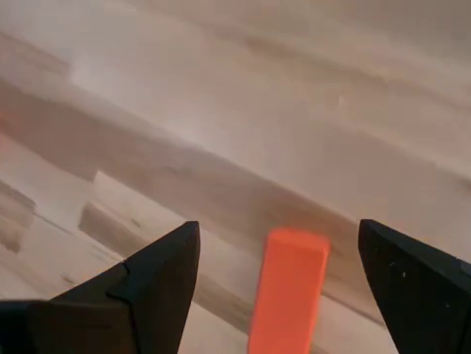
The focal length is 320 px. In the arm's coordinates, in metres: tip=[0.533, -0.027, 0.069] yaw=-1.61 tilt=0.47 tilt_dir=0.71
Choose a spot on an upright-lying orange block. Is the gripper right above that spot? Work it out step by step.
Upright-lying orange block: pixel (288, 287)
Spot straight below the gripper: (314, 210)
Offset right in the image ≈ -0.008 m
Offset up in the image ≈ -0.034 m
Image right, in the arm's axes = (cos(yaw), sin(yaw)) = (cos(-1.61), sin(-1.61)) = (-0.039, -0.999)
Image up, in the arm's axes = (-sin(yaw), cos(yaw)) = (0.999, -0.039)
Move = offset right × image right + offset up × image up = -0.008 × (-0.039, -0.999) + (-0.034) × (0.999, -0.039) = (-0.034, 0.009) m
Goal = tip + move = (0.533, -0.027) + (-0.034, 0.009) = (0.499, -0.018) m
Length of the move = √((-0.034)² + 0.009²) = 0.035 m
Lined up (within 0.02 m)? 0.035 ≥ 0.02, so no
